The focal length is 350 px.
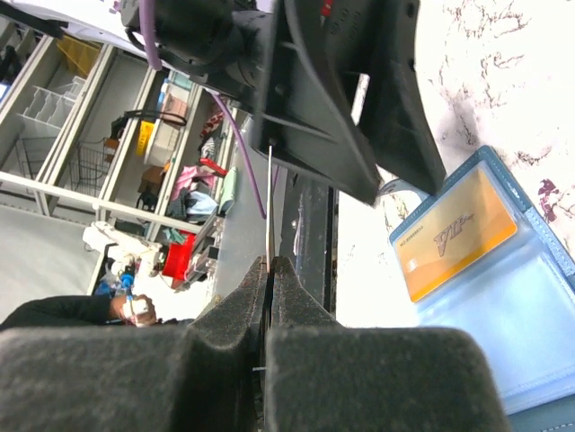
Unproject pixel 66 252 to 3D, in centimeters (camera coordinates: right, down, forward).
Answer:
(-153.7, 23.1, 238.8)

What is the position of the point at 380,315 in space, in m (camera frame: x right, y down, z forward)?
(0.073, 0.079, 0.286)

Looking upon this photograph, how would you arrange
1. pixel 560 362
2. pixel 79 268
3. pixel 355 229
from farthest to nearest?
pixel 79 268, pixel 355 229, pixel 560 362

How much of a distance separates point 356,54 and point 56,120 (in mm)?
2420

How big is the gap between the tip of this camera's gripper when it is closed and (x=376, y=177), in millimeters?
65

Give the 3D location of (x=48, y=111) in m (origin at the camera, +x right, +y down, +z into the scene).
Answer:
(-1.457, -0.648, 2.100)

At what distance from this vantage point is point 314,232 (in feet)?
1.427

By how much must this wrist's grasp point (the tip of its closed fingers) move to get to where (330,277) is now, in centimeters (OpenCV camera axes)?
(4.9, 4.4, 23.2)

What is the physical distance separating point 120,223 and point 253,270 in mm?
2587

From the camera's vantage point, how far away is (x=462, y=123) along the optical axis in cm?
26.2

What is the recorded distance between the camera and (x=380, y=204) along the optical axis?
328 millimetres

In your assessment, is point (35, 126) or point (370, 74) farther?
point (35, 126)

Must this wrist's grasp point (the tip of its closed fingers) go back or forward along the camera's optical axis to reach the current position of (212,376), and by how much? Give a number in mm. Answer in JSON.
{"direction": "back", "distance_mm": 101}

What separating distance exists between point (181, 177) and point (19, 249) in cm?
116.1

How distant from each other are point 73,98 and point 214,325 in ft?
8.707

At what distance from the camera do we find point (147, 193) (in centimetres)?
234.1

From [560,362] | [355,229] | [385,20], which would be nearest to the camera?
[560,362]

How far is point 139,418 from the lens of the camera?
29 mm

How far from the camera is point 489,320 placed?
0.200 metres

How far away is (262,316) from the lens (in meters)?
0.085

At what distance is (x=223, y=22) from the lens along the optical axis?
0.241 metres

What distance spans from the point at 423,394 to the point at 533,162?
220 mm

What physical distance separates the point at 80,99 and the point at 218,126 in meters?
0.986

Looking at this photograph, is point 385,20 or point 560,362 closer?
point 560,362

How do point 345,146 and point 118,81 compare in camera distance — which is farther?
point 118,81

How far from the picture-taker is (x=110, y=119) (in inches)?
92.79

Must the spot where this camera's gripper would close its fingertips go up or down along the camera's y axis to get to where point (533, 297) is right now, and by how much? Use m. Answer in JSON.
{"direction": "down", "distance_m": 0.022}
